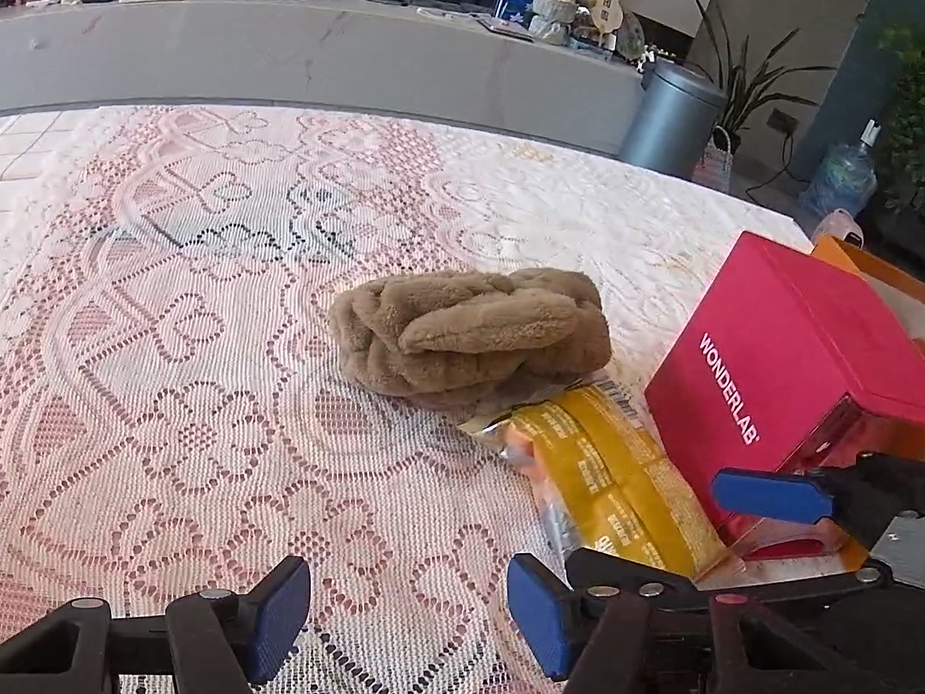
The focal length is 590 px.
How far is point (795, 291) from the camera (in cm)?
21.2
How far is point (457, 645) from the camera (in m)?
0.21
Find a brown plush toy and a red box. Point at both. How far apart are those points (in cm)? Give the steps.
Brown plush toy: at (443, 341), depth ~ 22.7 cm
Red box: at (792, 369), depth ~ 20.9 cm
Offset in the image plane ~ 14.8 cm
Depth offset = 22.7 - 20.9 = 1.8 cm
Distance = sqrt(offset in the image plane**2 + depth offset**2) = sqrt(14.8**2 + 1.8**2) = 14.9 cm
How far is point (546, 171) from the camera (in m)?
0.50
